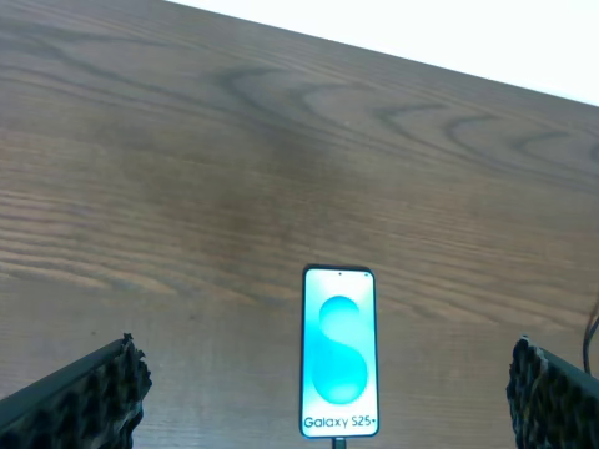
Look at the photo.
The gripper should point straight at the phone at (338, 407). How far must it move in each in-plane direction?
Right: 0.2 in, then down: 9.8 in.
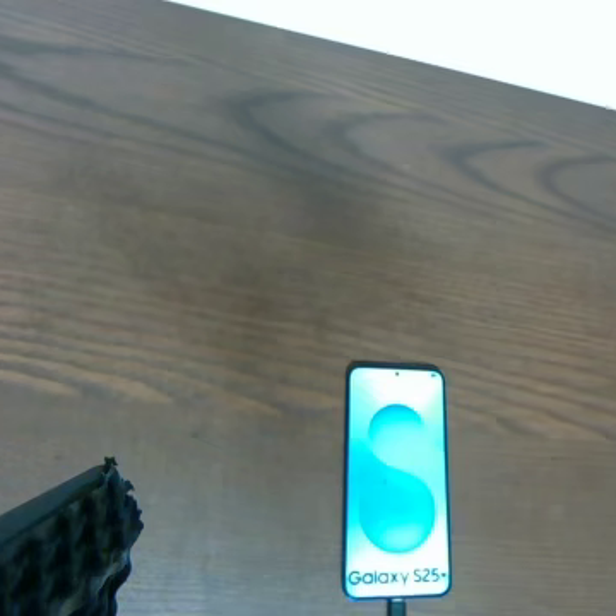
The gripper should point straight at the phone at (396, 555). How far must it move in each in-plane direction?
Right: 0.1 in, then down: 9.7 in.
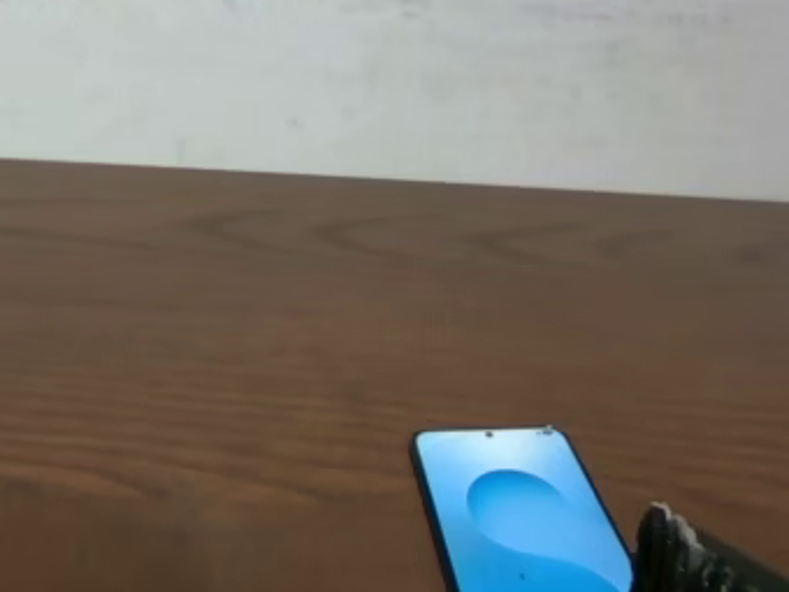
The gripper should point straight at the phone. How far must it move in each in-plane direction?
Right: 3.6 in, then down: 6.0 in.
